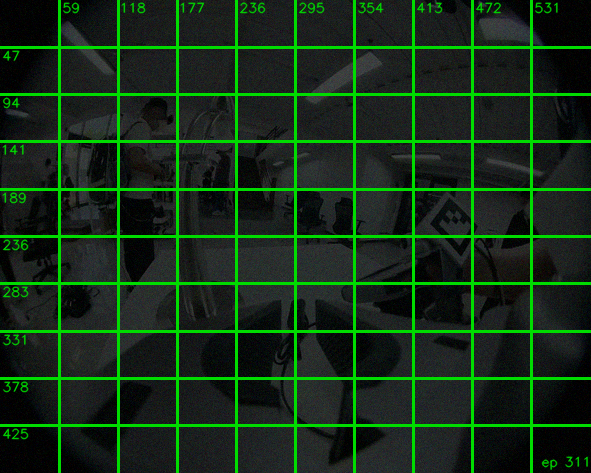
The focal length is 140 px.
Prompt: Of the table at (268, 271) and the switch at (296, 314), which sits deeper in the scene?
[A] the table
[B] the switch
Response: A

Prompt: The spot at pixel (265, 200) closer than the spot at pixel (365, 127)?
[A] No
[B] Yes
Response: A

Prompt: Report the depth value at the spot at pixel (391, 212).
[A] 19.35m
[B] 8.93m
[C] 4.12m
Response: C

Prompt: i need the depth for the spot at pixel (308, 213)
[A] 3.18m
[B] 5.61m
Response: A

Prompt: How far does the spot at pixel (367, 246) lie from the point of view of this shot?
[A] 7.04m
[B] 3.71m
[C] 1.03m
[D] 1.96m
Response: B

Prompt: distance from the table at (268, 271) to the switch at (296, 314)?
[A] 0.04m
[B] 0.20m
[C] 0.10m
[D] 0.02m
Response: B

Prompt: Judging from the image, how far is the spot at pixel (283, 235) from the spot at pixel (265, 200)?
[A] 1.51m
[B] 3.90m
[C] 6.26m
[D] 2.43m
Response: D

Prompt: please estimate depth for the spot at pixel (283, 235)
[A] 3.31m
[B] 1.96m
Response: A

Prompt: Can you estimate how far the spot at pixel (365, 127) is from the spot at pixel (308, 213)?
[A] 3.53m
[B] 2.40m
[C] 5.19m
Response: B

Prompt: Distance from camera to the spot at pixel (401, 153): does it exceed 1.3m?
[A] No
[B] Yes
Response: B

